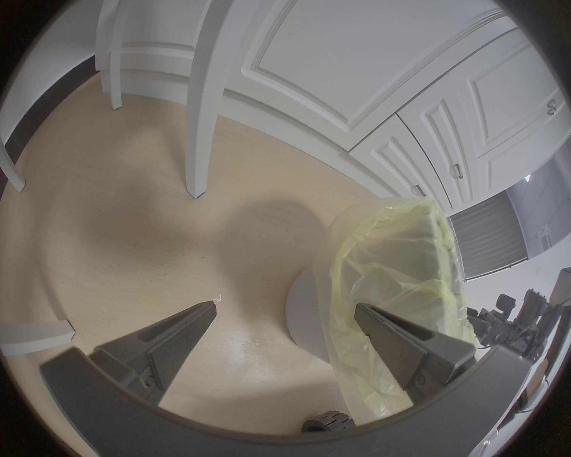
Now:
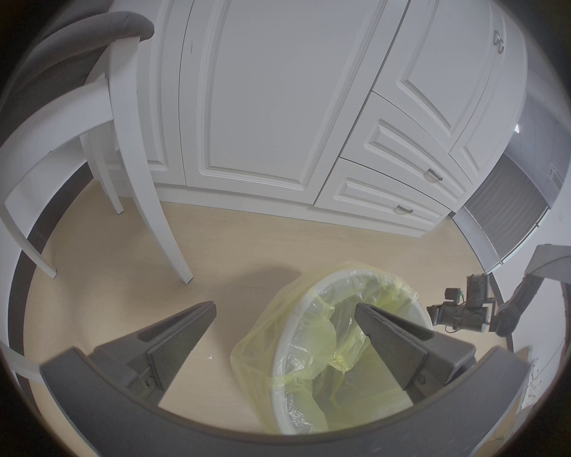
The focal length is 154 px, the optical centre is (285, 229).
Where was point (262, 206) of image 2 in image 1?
[294, 136]
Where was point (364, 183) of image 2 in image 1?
[403, 149]
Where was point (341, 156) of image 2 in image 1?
[397, 113]
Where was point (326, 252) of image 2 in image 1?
[346, 204]
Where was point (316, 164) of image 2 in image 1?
[372, 110]
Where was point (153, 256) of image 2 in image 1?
[152, 159]
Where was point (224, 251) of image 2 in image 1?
[246, 170]
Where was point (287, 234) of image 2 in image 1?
[313, 173]
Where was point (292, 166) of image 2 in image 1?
[349, 101]
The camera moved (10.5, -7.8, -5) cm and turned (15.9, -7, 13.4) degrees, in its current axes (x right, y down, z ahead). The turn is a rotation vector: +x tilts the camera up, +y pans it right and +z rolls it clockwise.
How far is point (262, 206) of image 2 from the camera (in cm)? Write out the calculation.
In image 1: (294, 136)
Lens distortion: too large to triangulate
Depth by eye ≈ 50.6 cm
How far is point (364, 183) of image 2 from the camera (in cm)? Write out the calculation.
In image 1: (403, 149)
Lens distortion: too large to triangulate
Depth by eye ≈ 43.9 cm
